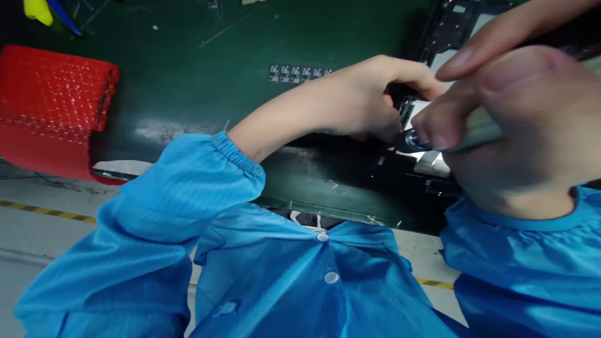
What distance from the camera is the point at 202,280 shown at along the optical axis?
31.9 centimetres

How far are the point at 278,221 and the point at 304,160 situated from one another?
0.21 m

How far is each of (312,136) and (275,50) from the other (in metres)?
0.13

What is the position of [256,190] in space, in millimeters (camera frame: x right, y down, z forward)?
(-39, 25, 156)

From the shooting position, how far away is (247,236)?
1.119 feet

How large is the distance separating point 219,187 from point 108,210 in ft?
0.43

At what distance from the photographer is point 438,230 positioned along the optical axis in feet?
0.88

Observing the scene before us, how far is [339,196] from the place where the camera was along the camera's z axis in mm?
238

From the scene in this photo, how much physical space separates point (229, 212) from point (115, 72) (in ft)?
1.11

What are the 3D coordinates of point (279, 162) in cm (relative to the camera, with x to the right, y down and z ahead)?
(-2.7, -1.1, 22.3)

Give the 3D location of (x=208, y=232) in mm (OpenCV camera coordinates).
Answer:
(-201, 187, 355)

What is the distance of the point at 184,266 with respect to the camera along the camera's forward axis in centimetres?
19.1

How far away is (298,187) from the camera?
0.748ft

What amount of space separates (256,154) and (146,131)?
167 mm

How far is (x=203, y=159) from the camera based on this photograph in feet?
0.39

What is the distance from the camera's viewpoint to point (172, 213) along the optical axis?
0.427 feet

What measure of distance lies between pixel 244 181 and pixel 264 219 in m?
0.24

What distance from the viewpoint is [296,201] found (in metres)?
0.23
